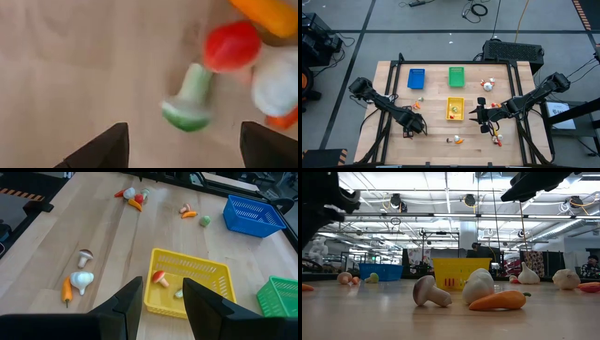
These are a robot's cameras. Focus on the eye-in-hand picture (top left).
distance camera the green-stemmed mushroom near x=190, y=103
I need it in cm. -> Around 15 centimetres.
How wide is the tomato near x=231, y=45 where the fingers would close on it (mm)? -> Roughly 27 millimetres.
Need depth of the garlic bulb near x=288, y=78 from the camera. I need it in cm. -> About 13 centimetres.
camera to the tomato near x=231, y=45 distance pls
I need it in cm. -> Looks like 13 centimetres.
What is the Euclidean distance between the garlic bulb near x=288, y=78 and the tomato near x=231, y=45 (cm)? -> 3 centimetres
